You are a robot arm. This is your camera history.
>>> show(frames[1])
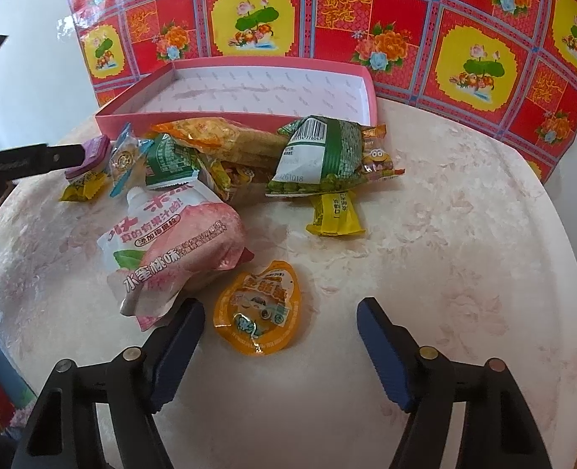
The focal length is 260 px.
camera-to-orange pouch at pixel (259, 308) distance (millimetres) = 104
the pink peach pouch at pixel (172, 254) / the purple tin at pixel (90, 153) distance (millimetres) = 173
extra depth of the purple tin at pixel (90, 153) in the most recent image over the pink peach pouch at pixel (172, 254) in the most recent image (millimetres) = 76
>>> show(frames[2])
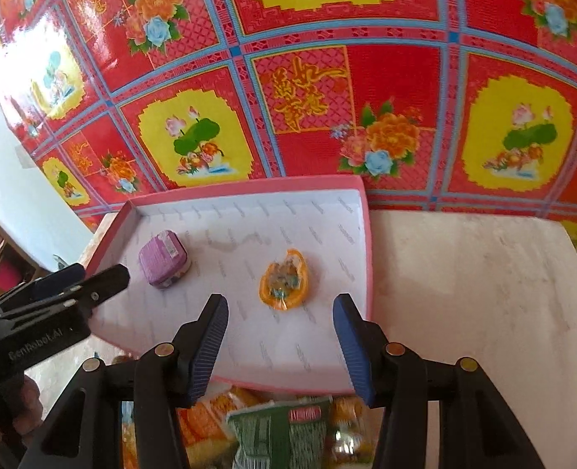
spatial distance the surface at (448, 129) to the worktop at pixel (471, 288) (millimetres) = 119
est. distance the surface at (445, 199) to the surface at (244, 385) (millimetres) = 220
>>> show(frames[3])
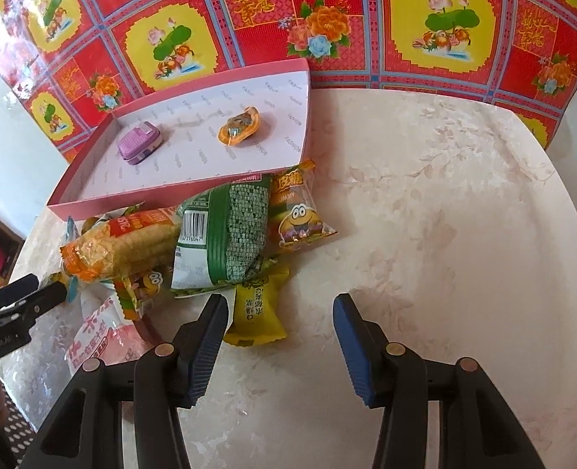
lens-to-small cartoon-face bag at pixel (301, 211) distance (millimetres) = 123
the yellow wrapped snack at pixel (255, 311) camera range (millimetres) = 114
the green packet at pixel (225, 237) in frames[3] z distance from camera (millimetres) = 105
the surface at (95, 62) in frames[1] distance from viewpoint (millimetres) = 297
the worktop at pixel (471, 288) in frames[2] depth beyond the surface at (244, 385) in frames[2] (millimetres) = 30
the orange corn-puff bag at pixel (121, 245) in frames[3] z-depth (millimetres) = 105
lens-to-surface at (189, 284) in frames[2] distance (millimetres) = 215
